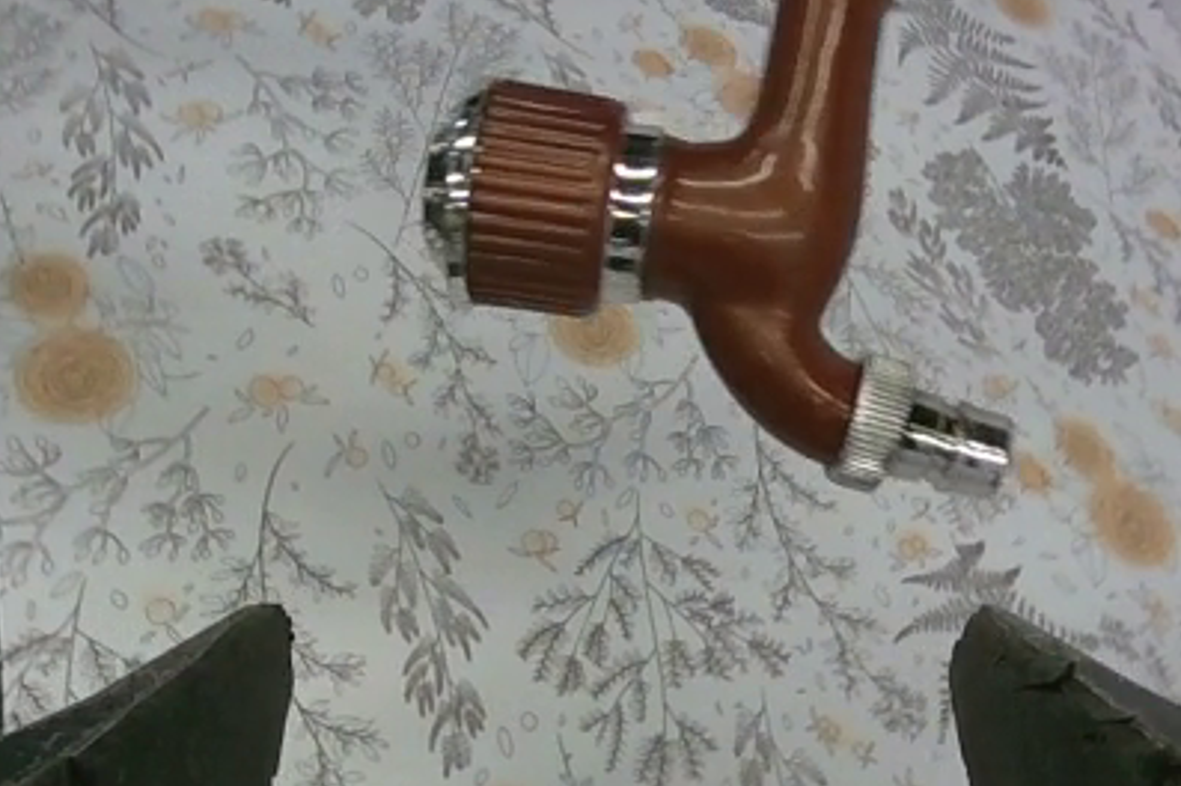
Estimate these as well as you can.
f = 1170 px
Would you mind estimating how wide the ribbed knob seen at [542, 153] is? 2.2 cm
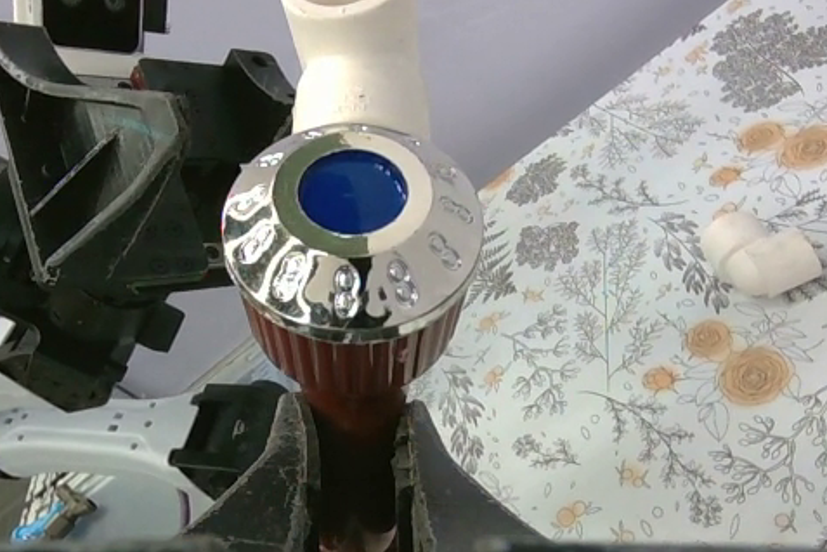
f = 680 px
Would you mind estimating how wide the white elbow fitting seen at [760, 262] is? 4.0 cm
